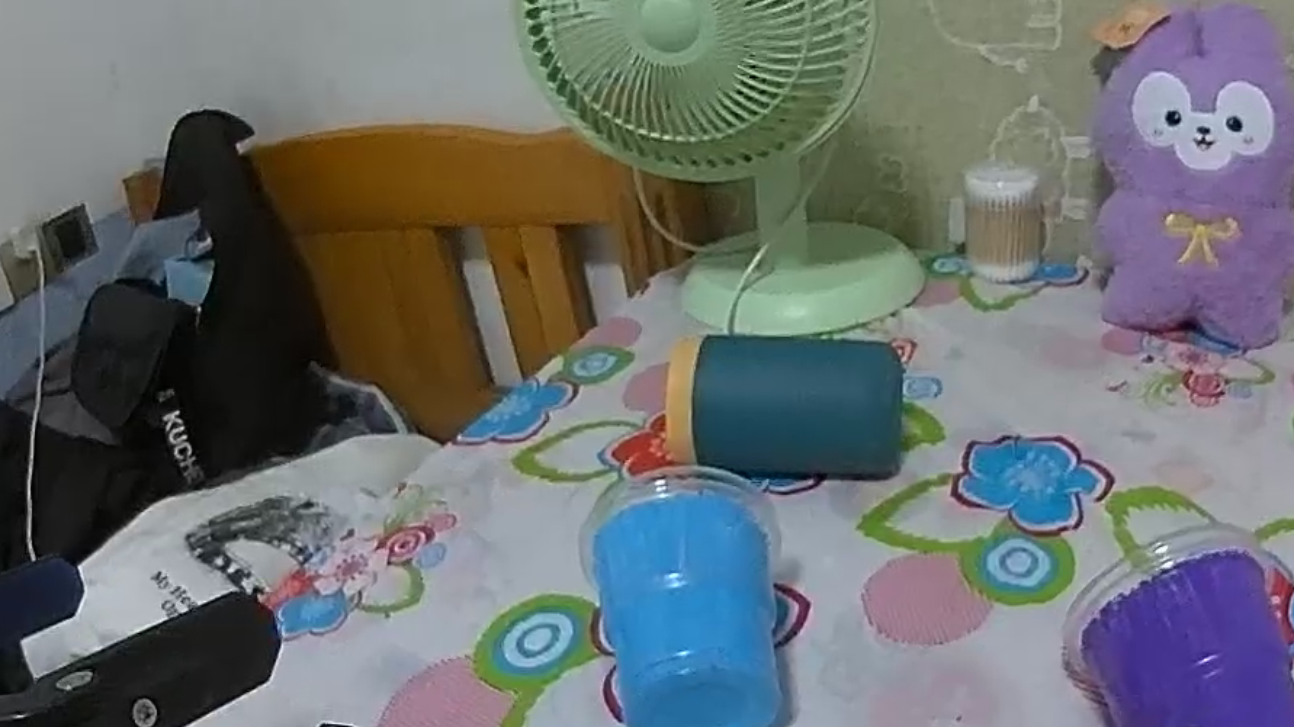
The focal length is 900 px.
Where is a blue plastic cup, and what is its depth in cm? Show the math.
Pixel: (681, 543)
Edges: (603, 627), (772, 591)
Span in pixels = sqrt((772 - 603)**2 + (627 - 591)**2) = 173 px
Real span ~ 5.9 cm
Distance from the camera = focal length * real span / span in pixels = 900 * 5.9 / 173 = 30.7 cm
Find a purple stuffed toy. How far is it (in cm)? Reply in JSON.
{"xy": [1198, 125], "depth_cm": 46.7}
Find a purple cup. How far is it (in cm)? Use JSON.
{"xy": [1174, 636], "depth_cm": 24.7}
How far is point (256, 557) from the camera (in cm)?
56.4
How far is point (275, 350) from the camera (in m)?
0.91
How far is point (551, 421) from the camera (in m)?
0.52
